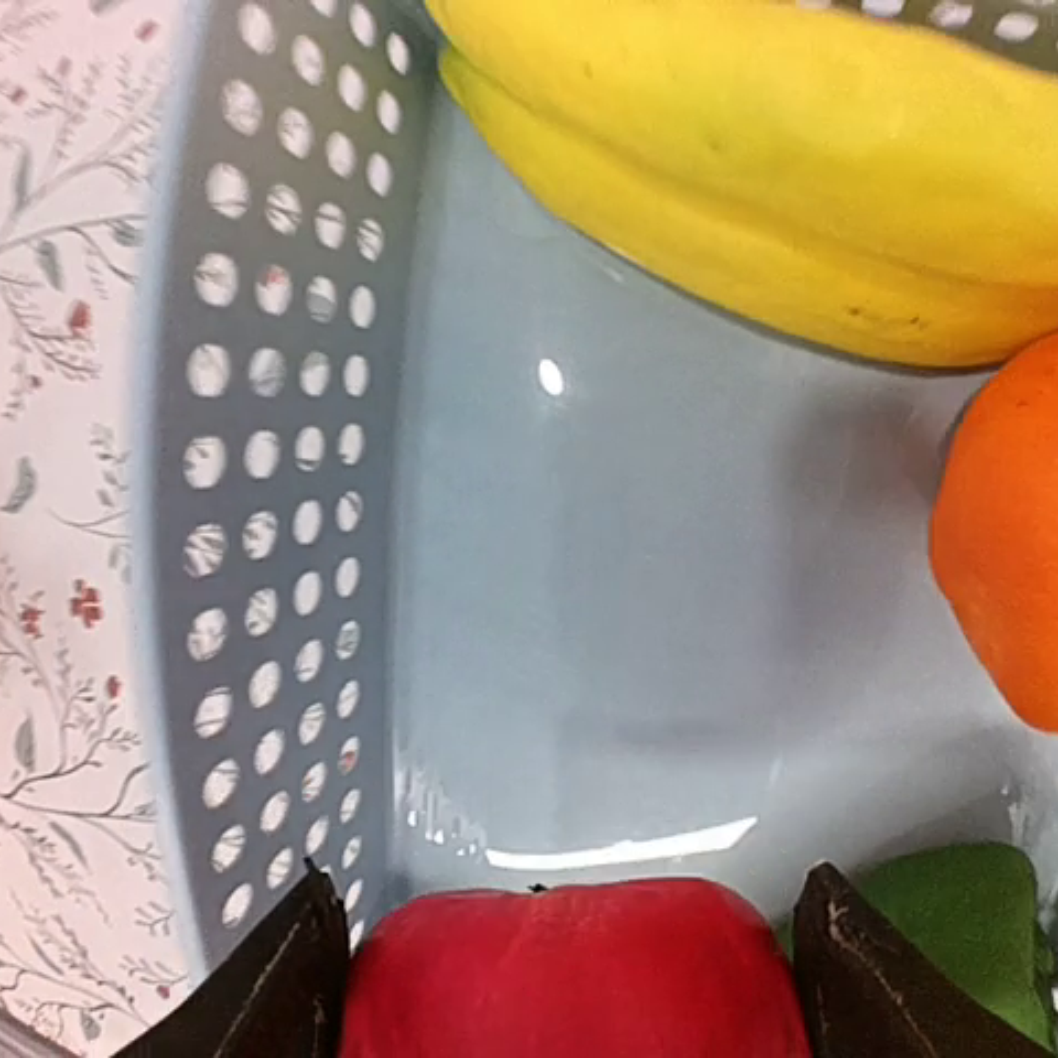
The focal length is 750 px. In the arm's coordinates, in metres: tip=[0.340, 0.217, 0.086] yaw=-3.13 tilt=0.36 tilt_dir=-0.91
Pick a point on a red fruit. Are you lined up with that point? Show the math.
Red fruit: pixel (633, 968)
Where the gripper would land: (571, 909)
Gap right in the picture ≈ 0.011 m
Gap up in the picture ≈ 0.008 m, ignoring height (the point only appears below the landing spot because of the viewpoint)
Picture right, in the arm's axes = (cos(yaw), sin(yaw)) = (cos(-3.13), sin(-3.13)) = (-1.000, -0.012)
Picture up, in the arm's axes = (-sin(yaw), cos(yaw)) = (0.012, -1.000)
Move = gap right × picture right + gap up × picture up = 0.011 × (-1.000, -0.012) + 0.008 × (0.012, -1.000) = (-0.011, -0.008) m
Target = tip + move = (0.340, 0.217) + (-0.011, -0.008) = (0.329, 0.209) m
Distance to move = √((-0.011)² + (-0.008)²) = 0.014 m
Lined up (within 0.02 m)? 0.014 < 0.02, so yes
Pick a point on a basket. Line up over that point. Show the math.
Basket: pixel (536, 585)
Where the gripper would land: (571, 909)
Gap right in the picture ≈ -0.026 m
Gap up in the picture ≈ 0.025 m
Picture right, in the arm's axes = (cos(yaw), sin(yaw)) = (cos(-3.13), sin(-3.13)) = (-1.000, -0.012)
Picture up, in the arm's axes = (-sin(yaw), cos(yaw)) = (0.012, -1.000)
Move = gap right × picture right + gap up × picture up = -0.026 × (-1.000, -0.012) + 0.025 × (0.012, -1.000) = (0.026, -0.025) m
Target = tip + move = (0.340, 0.217) + (0.026, -0.025) = (0.366, 0.192) m
Distance to move = √(0.026² + (-0.025)²) = 0.036 m
Lined up before moving (within 0.02 m)? 0.036 ≥ 0.02, so no
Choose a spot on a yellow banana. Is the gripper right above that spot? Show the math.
Yellow banana: pixel (907, 175)
Where the gripper would land: (571, 909)
Gap right in the picture ≈ 0.044 m
Gap up in the picture ≈ 0.098 m
Picture right, in the arm's axes = (cos(yaw), sin(yaw)) = (cos(-3.13), sin(-3.13)) = (-1.000, -0.012)
Picture up, in the arm's axes = (-sin(yaw), cos(yaw)) = (0.012, -1.000)
Move = gap right × picture right + gap up × picture up = 0.044 × (-1.000, -0.012) + 0.098 × (0.012, -1.000) = (-0.043, -0.099) m
Target = tip + move = (0.340, 0.217) + (-0.043, -0.099) = (0.297, 0.118) m
Distance to move = √((-0.043)² + (-0.099)²) = 0.108 m
Lined up (within 0.02 m)? 0.108 ≥ 0.02, so no
